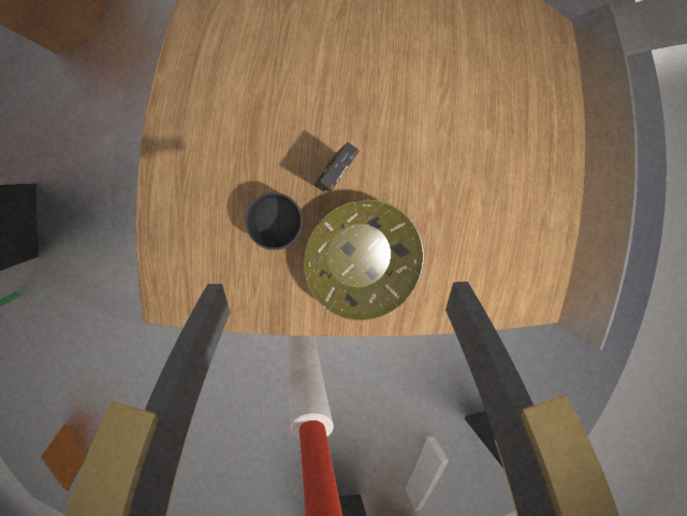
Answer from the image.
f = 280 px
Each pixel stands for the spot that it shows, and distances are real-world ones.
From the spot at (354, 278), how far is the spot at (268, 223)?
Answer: 168mm
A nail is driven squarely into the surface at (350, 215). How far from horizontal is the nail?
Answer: 42°
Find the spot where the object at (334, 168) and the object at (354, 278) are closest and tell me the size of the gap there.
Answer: 27mm
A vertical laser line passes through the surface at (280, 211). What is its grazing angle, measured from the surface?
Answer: 90°
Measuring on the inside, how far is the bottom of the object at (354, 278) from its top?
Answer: 47mm
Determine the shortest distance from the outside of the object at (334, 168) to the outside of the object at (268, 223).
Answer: 38mm
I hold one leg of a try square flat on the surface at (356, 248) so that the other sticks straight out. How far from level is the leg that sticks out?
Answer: 90°
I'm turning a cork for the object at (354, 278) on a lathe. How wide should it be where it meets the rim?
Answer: 185mm
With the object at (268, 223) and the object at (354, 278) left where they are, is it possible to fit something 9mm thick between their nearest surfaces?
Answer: yes
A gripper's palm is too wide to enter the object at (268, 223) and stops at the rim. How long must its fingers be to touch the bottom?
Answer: 60mm
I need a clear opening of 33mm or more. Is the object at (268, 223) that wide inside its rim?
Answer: yes
